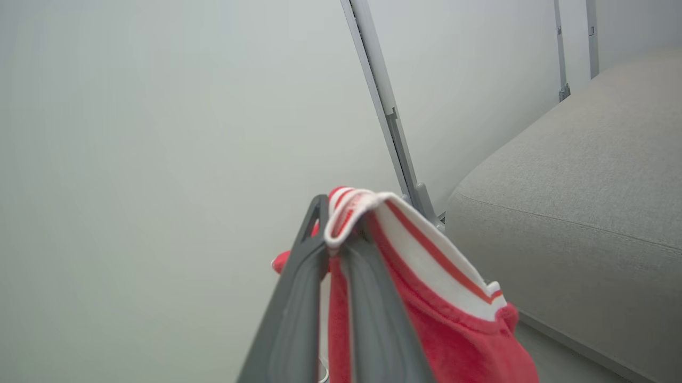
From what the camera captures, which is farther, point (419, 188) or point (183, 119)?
point (419, 188)

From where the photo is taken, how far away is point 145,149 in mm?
463

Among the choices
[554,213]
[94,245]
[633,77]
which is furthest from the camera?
[633,77]

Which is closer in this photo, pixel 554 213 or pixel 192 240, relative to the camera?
pixel 554 213

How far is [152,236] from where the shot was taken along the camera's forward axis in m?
0.488

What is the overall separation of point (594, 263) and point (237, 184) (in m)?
0.615

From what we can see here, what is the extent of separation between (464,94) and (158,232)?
95.5 centimetres

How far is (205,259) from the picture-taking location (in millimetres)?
544

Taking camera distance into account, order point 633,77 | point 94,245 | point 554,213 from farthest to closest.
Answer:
point 633,77 > point 94,245 > point 554,213

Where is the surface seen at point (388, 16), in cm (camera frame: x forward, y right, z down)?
(68.7, 12.4, -44.6)

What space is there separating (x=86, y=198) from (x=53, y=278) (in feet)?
0.490

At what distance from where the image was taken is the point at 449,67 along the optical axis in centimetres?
83.1

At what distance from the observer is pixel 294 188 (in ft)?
2.053

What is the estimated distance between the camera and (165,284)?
0.510m

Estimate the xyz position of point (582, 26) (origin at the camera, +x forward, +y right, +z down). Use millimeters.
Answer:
(1061, 1027, -676)

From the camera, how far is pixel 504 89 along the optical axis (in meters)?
1.002

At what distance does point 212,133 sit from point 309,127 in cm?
21.2

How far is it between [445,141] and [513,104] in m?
0.425

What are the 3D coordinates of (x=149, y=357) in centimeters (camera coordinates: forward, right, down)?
(51.0, -39.4, 35.8)

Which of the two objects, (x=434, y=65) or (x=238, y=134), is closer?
(x=238, y=134)

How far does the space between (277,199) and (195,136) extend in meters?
0.215

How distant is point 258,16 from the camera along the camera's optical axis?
20.76 inches

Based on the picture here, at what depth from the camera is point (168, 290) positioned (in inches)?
20.22
